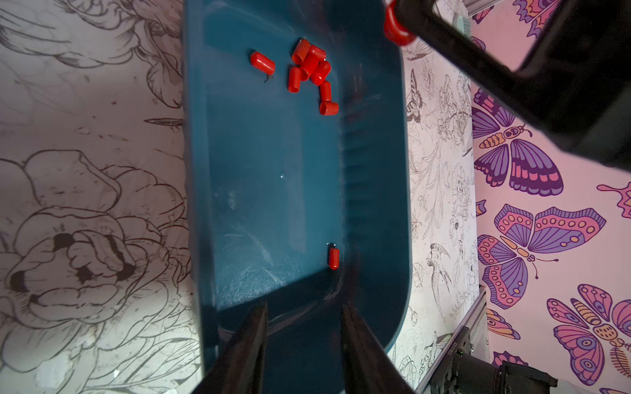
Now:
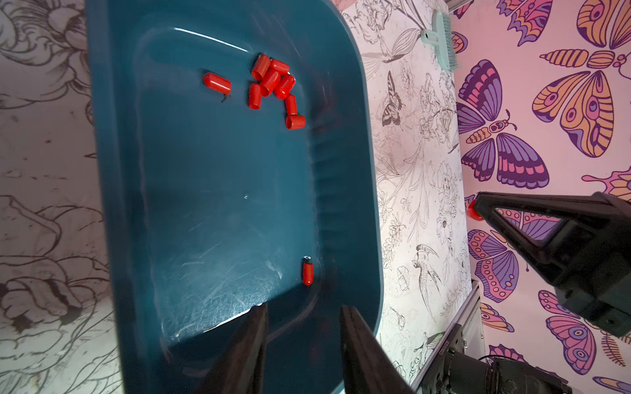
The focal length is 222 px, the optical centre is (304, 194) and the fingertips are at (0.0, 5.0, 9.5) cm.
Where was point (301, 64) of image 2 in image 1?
[337, 52]
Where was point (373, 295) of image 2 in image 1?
[401, 285]
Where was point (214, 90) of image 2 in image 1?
[259, 70]
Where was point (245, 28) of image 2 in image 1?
[290, 12]
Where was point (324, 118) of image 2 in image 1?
[355, 107]
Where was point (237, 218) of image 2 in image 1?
[272, 196]
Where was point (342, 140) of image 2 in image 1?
[372, 129]
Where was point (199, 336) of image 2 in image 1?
[235, 306]
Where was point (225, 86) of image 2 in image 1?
[270, 66]
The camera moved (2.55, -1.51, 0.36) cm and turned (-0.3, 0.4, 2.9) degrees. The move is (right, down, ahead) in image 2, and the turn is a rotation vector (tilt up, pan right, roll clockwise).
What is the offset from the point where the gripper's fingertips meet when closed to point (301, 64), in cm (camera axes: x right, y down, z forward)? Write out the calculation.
Match in image 1: (337, 52)
Lens distortion: small
With the camera's turn undone = (337, 52) rotated by (0.3, -0.4, -2.9) degrees = (328, 49)
Parallax in x = 328 - 301 = 27 px
Pixels from centre = 328 - 304 = 24 px
Depth = (focal length · move right - pixels from centre · move ahead) / parallax = (222 · 2.55 - 24 · 0.36) / 27 = (566.1 - 8.64) / 27 = 557.46 / 27 = 20.6 cm
Right of the camera ≈ -0.2 cm
Down from the camera ≈ -11.3 cm
Offset = (right, down, depth) - fingertips = (-0.2, -11.3, 20.6) - (0.0, 5.0, 9.5) = (-0.2, -16.3, 11.1) cm
Would the fingertips close on that exact spot? no
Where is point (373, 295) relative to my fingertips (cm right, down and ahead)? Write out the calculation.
Match in image 1: (401, 285)
Lens distortion: small
With the camera's turn undone = (401, 285) rotated by (0.3, -0.4, -2.9) degrees = (403, 278)
Parallax in x = 403 - 373 = 30 px
Pixels from centre = 403 - 304 = 99 px
Depth = (focal length · move right - pixels from centre · move ahead) / parallax = (222 · 2.55 - 99 · 0.36) / 30 = (566.1 - 35.64) / 30 = 530.46 / 30 = 17.7 cm
Right of the camera ≈ 5.5 cm
Down from the camera ≈ 7.6 cm
Offset = (right, down, depth) - fingertips = (5.5, 7.6, 17.7) - (0.0, 5.0, 9.5) = (5.5, 2.6, 8.2) cm
Would the fingertips close on that exact spot? no
